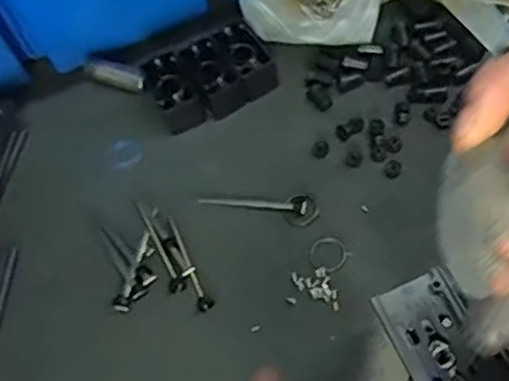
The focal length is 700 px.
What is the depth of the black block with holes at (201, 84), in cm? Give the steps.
Endpoints: (154, 102), (268, 53)
Actual size ≈ 9.5 cm
Size in the image = sqrt((268 - 154)^2 + (102 - 53)^2) = 124 px
Depth = focal length * actual size / size in the image = 700 * 9.5 / 124 = 53.6 cm
